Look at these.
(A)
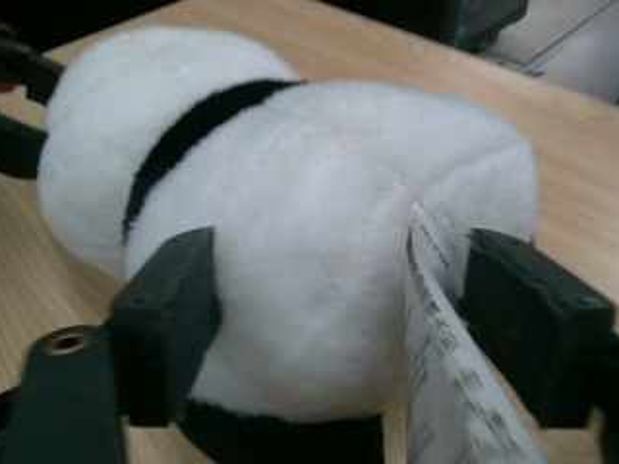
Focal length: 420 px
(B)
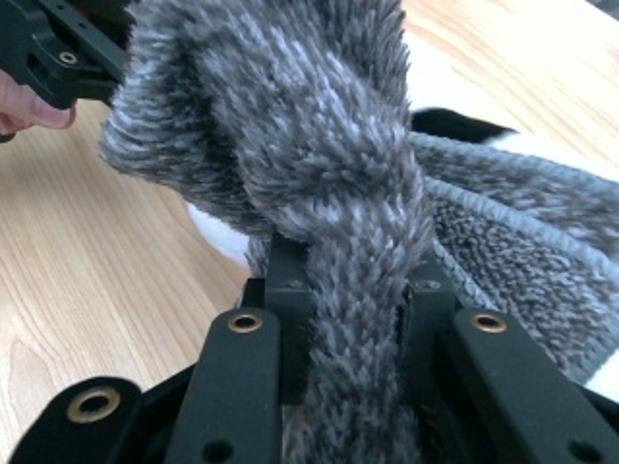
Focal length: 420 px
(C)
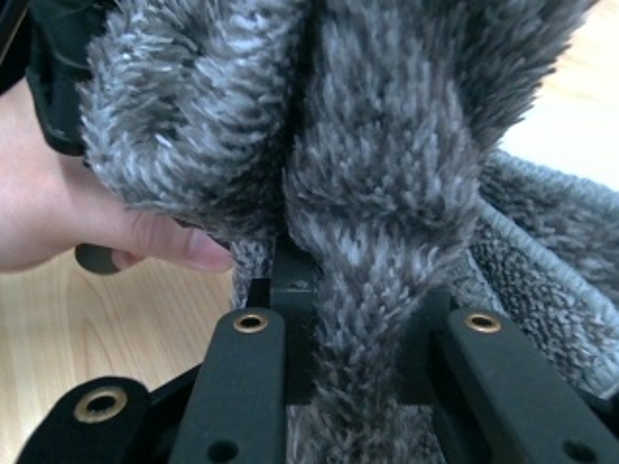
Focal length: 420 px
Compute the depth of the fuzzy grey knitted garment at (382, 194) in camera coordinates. 6.9 centimetres
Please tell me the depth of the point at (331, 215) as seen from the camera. 7.4 centimetres
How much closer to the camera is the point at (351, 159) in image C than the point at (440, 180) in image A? 3.6 centimetres
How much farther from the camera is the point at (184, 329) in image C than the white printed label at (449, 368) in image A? 17.9 centimetres
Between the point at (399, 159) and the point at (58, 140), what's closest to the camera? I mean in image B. the point at (399, 159)
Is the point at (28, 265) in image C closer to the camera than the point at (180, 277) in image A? nope
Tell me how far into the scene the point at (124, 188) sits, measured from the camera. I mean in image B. 27.1 centimetres
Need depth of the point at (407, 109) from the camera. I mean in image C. 6.4 centimetres
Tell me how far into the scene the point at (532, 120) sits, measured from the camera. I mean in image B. 28.6 centimetres
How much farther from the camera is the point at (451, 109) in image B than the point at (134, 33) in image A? 10.2 centimetres
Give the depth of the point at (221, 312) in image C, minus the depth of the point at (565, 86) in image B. -6.5 centimetres
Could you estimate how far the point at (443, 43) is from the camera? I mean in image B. 32.2 centimetres
